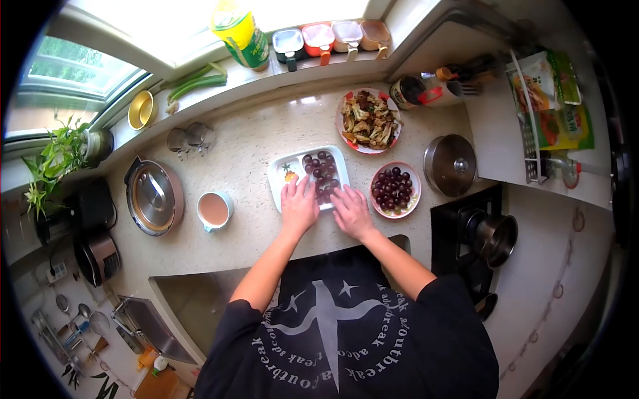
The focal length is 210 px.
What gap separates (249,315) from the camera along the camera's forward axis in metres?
0.329

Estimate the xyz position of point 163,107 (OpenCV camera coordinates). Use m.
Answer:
(-0.447, -0.259, 0.447)

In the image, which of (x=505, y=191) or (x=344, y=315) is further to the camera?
(x=505, y=191)

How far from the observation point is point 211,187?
0.634 meters

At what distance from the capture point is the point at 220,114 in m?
0.558

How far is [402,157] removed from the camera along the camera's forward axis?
63.5 centimetres

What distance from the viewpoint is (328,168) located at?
615 mm

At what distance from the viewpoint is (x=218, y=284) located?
5.121 feet

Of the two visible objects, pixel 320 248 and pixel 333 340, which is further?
pixel 320 248

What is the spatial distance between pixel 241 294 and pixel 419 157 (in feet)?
2.203

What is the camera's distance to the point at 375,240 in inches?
20.50

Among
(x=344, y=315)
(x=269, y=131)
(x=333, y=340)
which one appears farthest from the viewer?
(x=269, y=131)

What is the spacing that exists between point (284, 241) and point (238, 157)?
319mm

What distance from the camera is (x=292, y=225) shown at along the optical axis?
1.667ft

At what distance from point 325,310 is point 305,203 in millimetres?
274

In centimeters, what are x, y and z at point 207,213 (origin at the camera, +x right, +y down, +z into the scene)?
(-33.9, 5.9, 59.3)

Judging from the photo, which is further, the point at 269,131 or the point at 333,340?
the point at 269,131

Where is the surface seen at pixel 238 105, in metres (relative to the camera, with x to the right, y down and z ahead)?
(-0.224, -0.269, 0.545)

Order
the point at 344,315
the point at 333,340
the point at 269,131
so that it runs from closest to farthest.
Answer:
the point at 333,340, the point at 344,315, the point at 269,131

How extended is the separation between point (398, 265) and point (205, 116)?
70.9 centimetres

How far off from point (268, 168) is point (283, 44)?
0.358 meters

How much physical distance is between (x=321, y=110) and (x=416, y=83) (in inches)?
11.66

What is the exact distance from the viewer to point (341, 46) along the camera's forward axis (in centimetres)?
39.6
